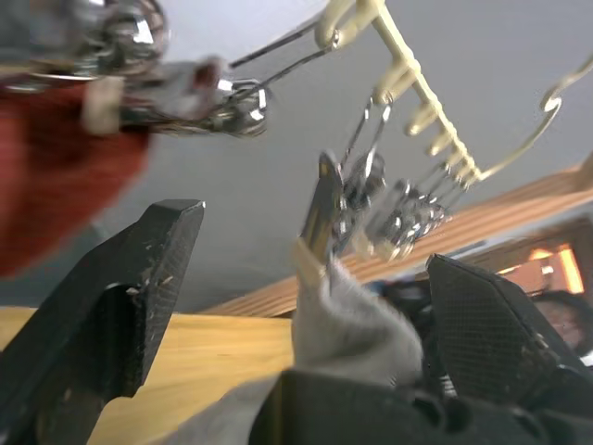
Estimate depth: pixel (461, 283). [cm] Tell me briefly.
Pixel (461, 283) is at a depth of 9.0 centimeters.
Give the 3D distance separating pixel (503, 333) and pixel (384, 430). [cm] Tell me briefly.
The distance from pixel (503, 333) to pixel (384, 430) is 4.4 centimeters.
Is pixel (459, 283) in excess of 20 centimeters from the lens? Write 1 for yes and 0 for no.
0
